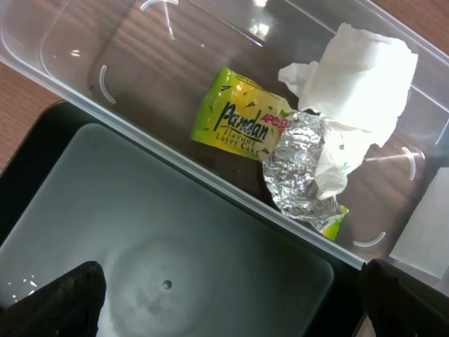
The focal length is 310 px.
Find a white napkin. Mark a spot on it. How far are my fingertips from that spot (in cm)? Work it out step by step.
Where the fingertips would meet: pixel (231, 276), depth ≈ 9.5 cm
White napkin: pixel (357, 84), depth ≈ 19.7 cm
Forward = object depth - fingertip depth = 19.7 - 9.5 = 10.2 cm
Right of the fingertips ≈ 8.1 cm
Down from the fingertips ≈ -8.8 cm
Straight-line distance = sqrt(forward^2 + right^2 + down^2) = sqrt(10.2^2 + 8.1^2 + (-8.8)^2) = 15.7 cm
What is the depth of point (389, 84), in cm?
19.6
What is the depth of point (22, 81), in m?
0.233
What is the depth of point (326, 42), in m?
0.207
